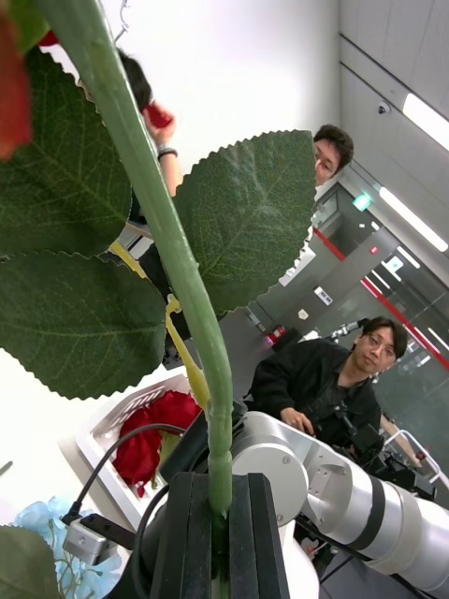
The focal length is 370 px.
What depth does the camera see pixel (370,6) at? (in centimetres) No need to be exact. 271 centimetres
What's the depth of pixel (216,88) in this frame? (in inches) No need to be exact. 108 inches
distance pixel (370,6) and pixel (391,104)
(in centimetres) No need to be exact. 91 centimetres
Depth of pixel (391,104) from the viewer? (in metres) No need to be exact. 3.40 metres
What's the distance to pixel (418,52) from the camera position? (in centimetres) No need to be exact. 268 centimetres
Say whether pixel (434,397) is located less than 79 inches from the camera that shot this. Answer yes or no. no
